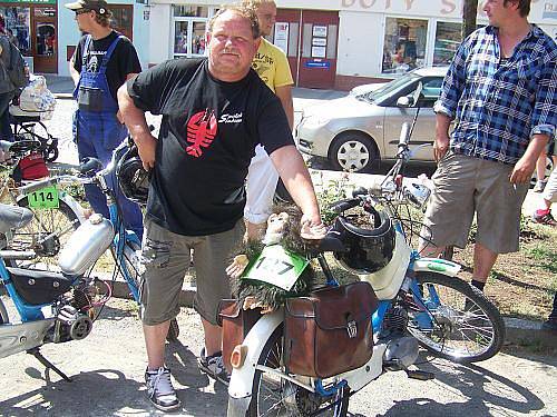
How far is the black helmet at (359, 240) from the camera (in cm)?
344.7
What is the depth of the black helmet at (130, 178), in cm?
370.7
